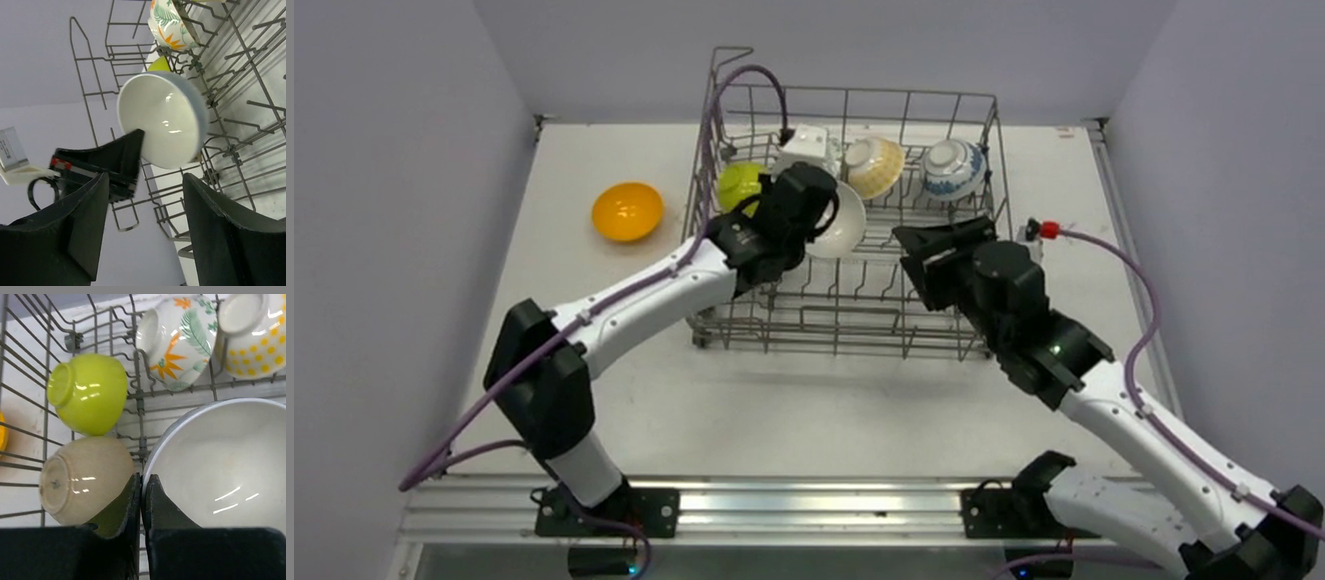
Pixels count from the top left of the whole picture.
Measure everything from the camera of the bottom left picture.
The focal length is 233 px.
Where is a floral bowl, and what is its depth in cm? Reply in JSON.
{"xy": [174, 342], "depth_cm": 24.7}
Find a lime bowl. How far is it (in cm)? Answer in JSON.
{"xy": [91, 392], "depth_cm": 25.4}
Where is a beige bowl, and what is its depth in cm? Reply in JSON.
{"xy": [81, 479], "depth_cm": 22.2}
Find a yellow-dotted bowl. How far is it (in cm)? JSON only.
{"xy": [266, 324], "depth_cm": 23.2}
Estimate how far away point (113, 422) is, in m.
0.28
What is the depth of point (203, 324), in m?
0.25
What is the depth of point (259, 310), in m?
0.23
